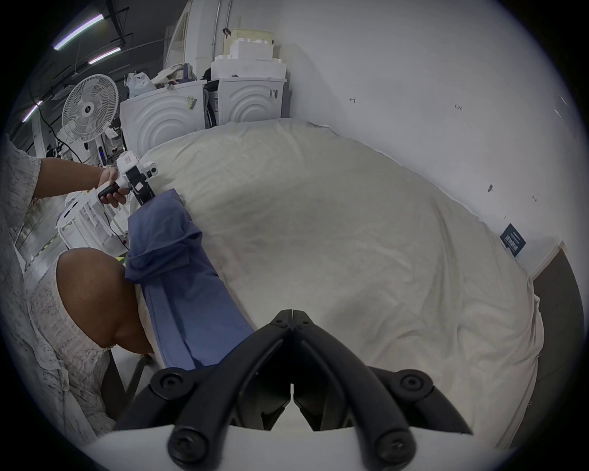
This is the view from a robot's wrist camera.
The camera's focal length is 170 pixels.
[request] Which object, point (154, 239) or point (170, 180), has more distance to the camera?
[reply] point (170, 180)
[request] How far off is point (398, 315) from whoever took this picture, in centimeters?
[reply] 23.8
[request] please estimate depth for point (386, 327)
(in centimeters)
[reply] 22.4
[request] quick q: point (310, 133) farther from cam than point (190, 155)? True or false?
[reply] true
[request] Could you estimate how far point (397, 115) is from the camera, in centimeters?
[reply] 72.7
